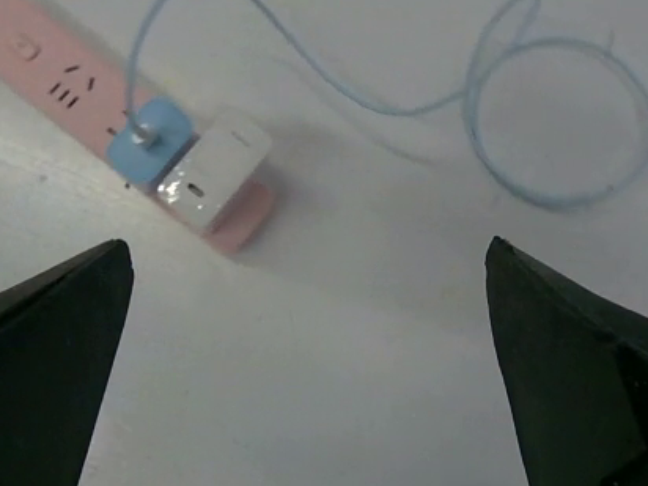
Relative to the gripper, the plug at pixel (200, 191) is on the left.
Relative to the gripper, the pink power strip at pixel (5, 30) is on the left.
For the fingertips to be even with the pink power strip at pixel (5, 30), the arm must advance 20.2 cm.
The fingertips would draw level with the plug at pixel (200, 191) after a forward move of 9.8 cm.
